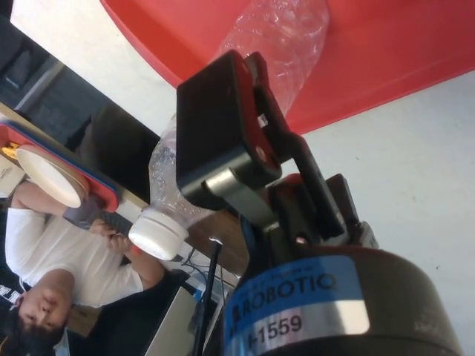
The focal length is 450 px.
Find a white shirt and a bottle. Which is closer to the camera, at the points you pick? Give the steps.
White shirt: pixel (41, 246), depth: about 162.9 cm
Bottle: pixel (286, 30), depth: about 34.7 cm
Compare the depths: 34.7 < 162.9
Answer: bottle
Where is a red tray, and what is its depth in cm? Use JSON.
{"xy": [390, 48], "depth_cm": 35.5}
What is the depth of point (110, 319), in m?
2.305
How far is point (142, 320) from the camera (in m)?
1.898
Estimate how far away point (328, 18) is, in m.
0.356
